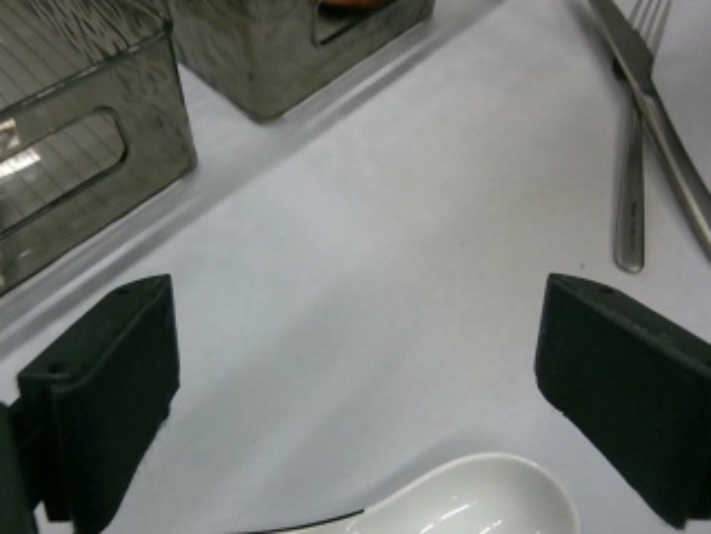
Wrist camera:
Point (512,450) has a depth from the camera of 0.187 metres.
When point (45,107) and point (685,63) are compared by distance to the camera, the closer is point (45,107).
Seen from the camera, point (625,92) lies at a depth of 0.292 metres.
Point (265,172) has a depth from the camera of 0.238 metres.
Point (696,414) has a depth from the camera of 0.068 metres.
